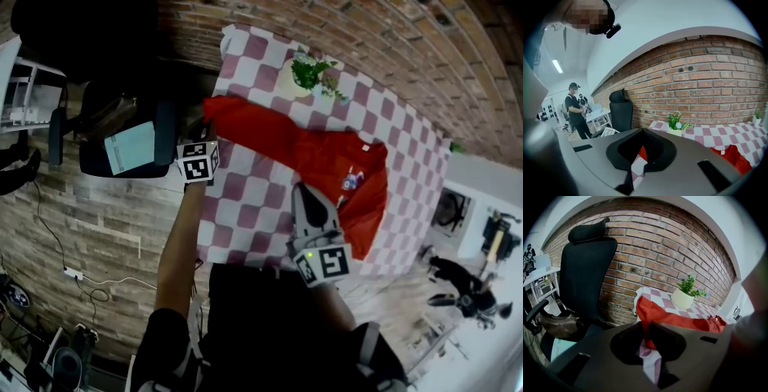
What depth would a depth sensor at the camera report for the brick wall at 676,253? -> 12.3 in.
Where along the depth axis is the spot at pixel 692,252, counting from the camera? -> 11.7 in.
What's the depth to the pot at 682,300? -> 10.3 in.
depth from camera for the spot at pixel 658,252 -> 12.4 in.
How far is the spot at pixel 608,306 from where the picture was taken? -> 19.6 in.
